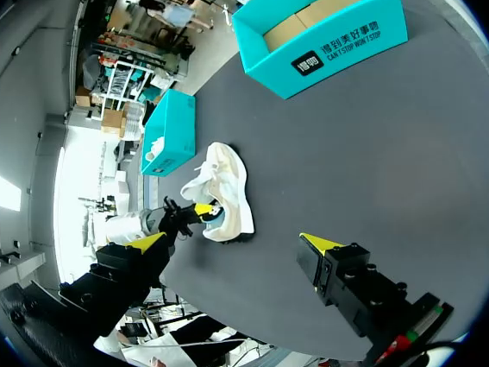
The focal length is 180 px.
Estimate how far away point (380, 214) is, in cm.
23.1
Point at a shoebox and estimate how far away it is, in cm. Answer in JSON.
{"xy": [171, 121], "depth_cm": 67.3}
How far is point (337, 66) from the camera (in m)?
0.29
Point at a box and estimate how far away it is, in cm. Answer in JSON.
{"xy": [111, 125], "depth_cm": 237.0}
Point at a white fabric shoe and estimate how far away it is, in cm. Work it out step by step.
Location: (220, 181)
Edge pixels: (183, 196), (244, 188)
Span in pixels = sqrt((244 - 183)**2 + (196 - 188)**2) = 62 px
True span ~ 15.7 cm
Depth = focal length * true span / span in pixels = 180 * 15.7 / 62 = 45.6 cm
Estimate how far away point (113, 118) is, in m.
2.40
